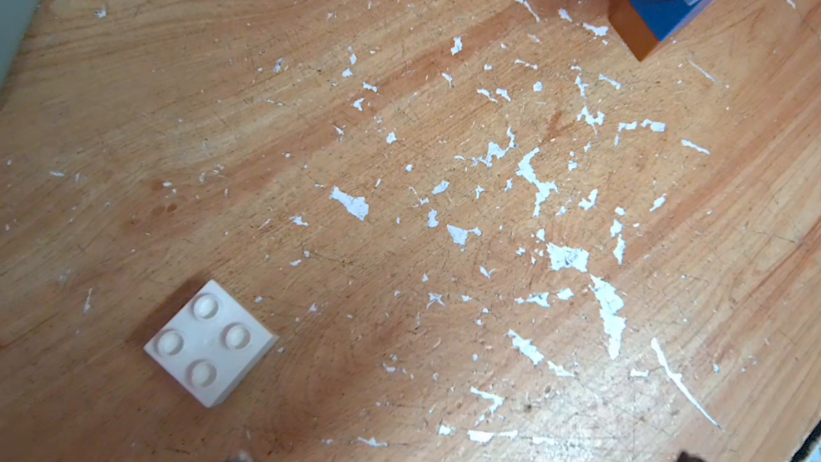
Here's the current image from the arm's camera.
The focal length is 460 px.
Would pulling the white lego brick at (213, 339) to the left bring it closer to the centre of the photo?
no
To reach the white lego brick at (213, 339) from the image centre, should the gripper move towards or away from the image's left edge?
towards
